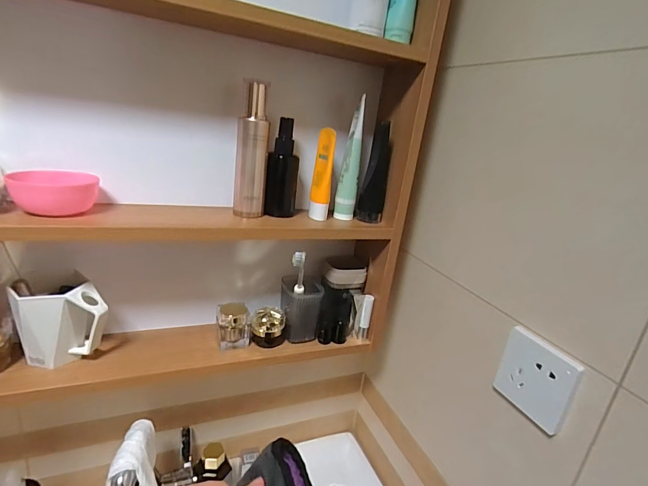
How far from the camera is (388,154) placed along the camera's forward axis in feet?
1.806

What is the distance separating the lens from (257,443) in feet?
2.488

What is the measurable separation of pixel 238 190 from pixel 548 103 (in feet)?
1.273

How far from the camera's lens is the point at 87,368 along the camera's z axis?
47.2 cm

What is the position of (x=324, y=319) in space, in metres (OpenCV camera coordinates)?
(0.000, 0.122, 0.591)

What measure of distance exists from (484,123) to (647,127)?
0.611 ft

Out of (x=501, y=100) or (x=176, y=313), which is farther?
(x=176, y=313)

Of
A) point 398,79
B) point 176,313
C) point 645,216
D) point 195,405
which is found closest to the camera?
point 645,216

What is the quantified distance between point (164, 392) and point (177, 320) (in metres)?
0.152

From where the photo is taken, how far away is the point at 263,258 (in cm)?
59.1

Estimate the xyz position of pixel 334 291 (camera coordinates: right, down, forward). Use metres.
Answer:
(0.017, 0.078, 0.596)

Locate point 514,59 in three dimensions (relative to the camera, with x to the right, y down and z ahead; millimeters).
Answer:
(238, -228, 462)

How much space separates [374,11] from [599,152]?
314 millimetres

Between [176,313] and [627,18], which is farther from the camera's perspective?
[176,313]

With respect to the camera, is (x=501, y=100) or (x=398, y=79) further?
(x=398, y=79)

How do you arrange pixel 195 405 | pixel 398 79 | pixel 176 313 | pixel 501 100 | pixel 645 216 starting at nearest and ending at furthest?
pixel 645 216
pixel 501 100
pixel 398 79
pixel 176 313
pixel 195 405

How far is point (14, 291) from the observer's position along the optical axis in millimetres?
433

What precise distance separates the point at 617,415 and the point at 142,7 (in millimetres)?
668

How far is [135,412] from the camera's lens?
629mm

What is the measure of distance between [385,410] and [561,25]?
66.0cm

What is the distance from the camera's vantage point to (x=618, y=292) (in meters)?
0.357

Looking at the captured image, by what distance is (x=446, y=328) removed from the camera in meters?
0.567

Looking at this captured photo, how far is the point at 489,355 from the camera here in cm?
48.7
